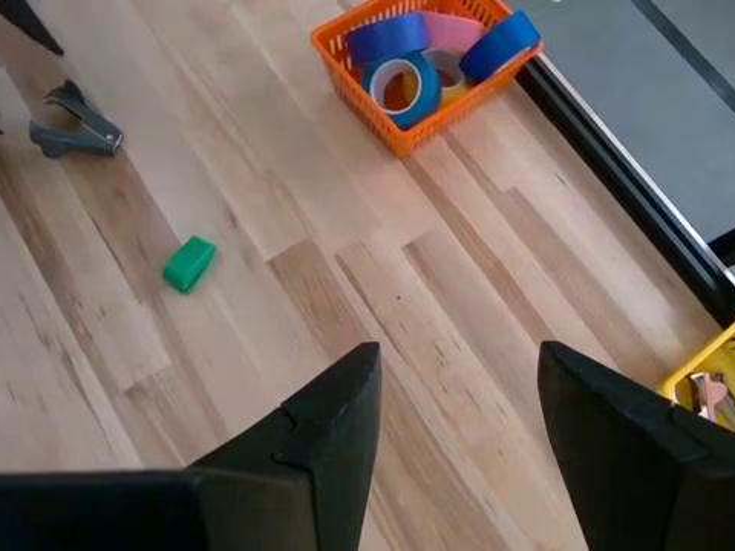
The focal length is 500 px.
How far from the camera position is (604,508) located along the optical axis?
0.241 ft

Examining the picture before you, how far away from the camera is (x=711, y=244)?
0.412 metres

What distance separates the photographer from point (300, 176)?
0.400 meters

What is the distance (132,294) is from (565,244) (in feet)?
1.078

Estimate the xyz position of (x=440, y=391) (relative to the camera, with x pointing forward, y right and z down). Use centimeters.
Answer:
(35.1, 5.3, 8.2)

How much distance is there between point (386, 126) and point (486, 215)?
0.107 metres

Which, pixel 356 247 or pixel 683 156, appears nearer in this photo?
pixel 356 247

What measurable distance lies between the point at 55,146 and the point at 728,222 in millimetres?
1635

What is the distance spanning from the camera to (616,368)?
0.362m

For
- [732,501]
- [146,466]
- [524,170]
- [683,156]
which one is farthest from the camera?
[683,156]

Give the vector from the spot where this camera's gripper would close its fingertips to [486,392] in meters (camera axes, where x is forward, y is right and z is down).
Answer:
(0.245, 0.064, 0.066)

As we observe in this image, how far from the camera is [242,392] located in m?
0.346

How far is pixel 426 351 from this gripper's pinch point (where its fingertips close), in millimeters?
256

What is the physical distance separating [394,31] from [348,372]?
32.8cm

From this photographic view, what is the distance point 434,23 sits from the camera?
0.384 meters

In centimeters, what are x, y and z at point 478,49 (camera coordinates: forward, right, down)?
(36.0, 8.3, -16.7)

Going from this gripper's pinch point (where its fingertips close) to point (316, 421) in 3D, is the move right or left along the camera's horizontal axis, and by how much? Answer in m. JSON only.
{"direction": "left", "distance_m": 0.029}

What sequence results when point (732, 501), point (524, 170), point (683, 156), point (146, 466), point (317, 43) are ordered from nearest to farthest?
point (732, 501)
point (146, 466)
point (317, 43)
point (524, 170)
point (683, 156)

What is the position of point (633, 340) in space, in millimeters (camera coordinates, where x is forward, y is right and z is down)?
(369, 208, 51)

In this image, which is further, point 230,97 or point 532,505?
point 230,97

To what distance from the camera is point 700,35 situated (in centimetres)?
160.4

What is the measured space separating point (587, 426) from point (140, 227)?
36.7cm

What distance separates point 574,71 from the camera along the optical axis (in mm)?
1522

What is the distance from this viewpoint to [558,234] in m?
0.395

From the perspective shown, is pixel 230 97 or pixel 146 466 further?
pixel 230 97

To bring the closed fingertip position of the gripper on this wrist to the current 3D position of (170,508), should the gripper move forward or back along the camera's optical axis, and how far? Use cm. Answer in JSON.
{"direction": "back", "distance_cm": 7.0}

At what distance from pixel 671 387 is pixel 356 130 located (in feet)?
1.018
